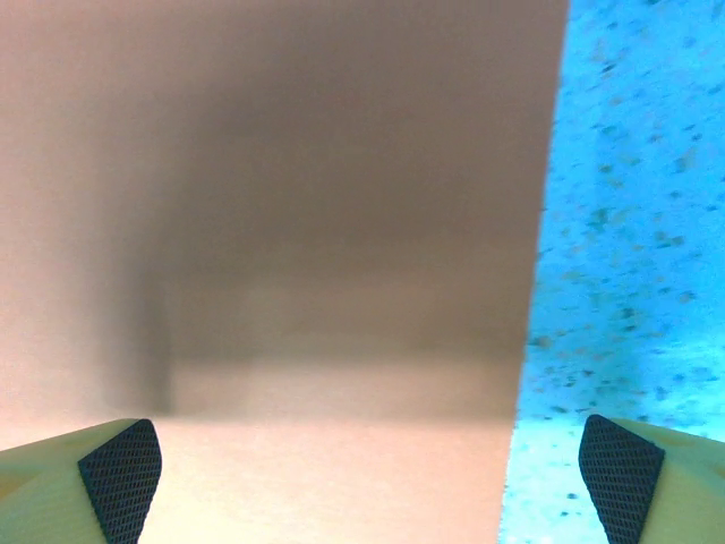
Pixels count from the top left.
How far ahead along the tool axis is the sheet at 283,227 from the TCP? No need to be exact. The sheet at 283,227: 2 centimeters.
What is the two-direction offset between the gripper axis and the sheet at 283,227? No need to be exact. It's 2 centimeters left and 4 centimeters up.
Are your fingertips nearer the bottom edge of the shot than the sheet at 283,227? Yes.
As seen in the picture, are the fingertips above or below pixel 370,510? In the picture, the fingertips are above pixel 370,510.
